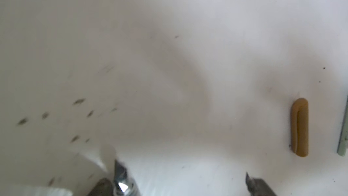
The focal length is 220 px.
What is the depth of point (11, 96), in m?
0.07
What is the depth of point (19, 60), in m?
0.07
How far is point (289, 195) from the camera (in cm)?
24.0
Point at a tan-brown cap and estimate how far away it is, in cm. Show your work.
Location: (299, 126)
Edge pixels: (299, 98), (299, 156)
Size in pixels = 156 - 98 = 58 px
Real size ≈ 6.0 cm
Depth = focal length * real size / size in pixels = 220 * 6.0 / 58 = 22.8 cm
